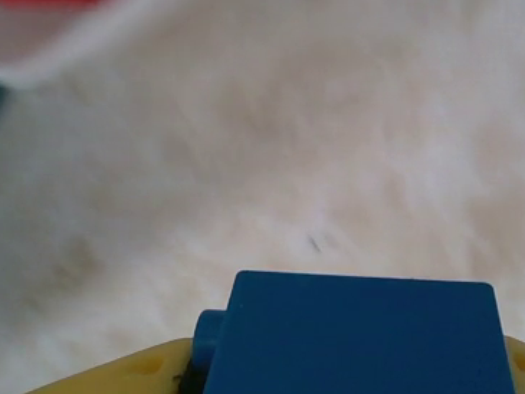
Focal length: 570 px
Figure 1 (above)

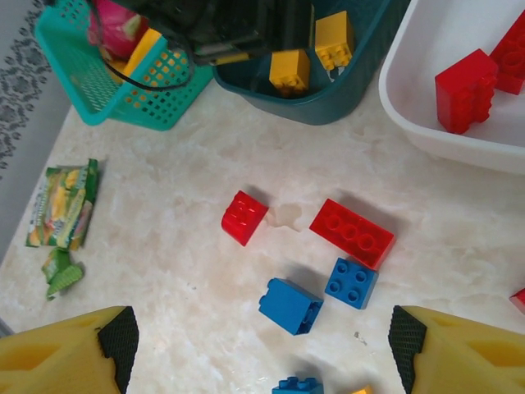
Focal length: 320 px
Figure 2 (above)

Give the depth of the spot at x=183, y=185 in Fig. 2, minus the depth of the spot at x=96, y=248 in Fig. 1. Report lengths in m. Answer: 0.058 m
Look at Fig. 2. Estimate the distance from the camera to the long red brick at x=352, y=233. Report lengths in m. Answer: roughly 0.265 m
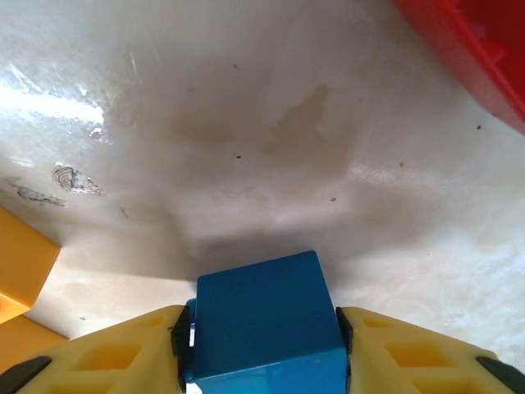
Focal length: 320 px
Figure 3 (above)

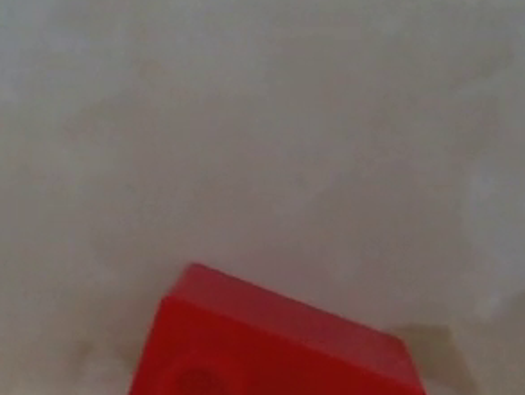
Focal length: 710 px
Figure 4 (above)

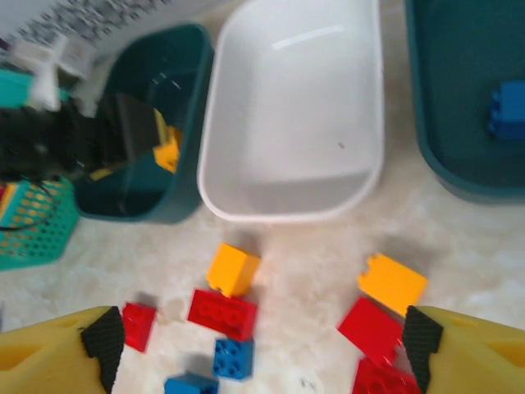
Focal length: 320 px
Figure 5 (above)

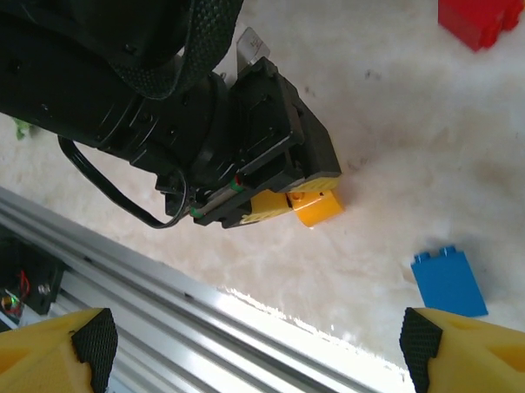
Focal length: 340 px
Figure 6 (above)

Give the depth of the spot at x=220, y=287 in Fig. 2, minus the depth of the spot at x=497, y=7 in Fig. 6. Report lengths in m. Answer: 0.121 m
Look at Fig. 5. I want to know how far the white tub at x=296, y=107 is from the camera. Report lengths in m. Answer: roughly 0.352 m
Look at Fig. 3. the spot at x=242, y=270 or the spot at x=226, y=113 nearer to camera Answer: the spot at x=226, y=113
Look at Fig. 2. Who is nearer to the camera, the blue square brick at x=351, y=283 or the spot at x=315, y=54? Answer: the blue square brick at x=351, y=283
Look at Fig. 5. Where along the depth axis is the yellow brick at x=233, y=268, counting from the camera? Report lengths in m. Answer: roughly 0.295 m
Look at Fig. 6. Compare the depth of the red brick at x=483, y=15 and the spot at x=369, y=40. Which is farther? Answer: the spot at x=369, y=40
